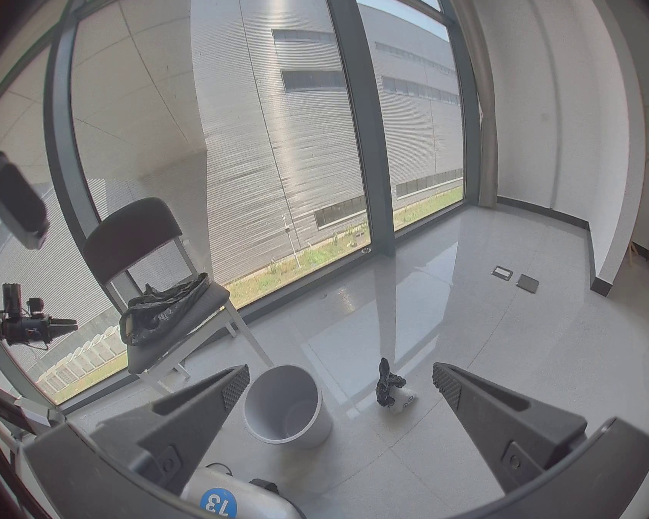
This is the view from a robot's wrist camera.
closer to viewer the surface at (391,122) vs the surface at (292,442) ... The surface at (292,442)
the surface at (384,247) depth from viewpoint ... 133.8 cm
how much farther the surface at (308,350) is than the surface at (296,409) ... 23.9 cm
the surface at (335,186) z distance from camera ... 115.7 cm
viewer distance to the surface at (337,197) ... 119.1 cm
